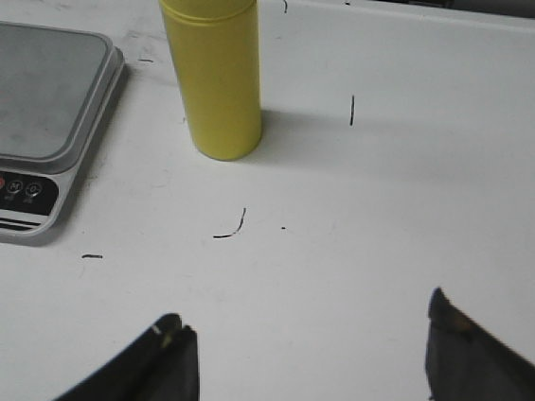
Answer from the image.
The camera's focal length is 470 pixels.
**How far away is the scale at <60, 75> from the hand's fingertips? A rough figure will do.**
The gap is 15 inches.

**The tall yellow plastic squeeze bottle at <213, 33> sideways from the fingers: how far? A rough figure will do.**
Just about 2 inches to the left.

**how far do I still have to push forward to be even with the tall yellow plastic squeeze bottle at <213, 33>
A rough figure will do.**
The tall yellow plastic squeeze bottle at <213, 33>: 9 inches.

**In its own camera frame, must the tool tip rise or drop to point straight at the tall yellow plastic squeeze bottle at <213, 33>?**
The gripper should go up.

